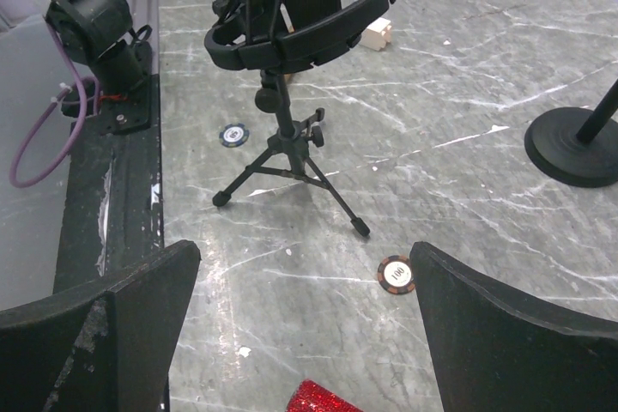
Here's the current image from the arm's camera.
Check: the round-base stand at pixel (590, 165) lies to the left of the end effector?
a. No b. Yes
a

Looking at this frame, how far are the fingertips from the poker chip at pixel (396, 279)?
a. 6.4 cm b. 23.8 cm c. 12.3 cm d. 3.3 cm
b

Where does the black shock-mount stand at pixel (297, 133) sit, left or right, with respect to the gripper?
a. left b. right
a

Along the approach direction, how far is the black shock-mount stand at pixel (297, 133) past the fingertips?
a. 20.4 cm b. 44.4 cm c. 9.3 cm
a

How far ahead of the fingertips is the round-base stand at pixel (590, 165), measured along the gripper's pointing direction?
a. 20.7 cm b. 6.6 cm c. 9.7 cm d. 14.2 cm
a

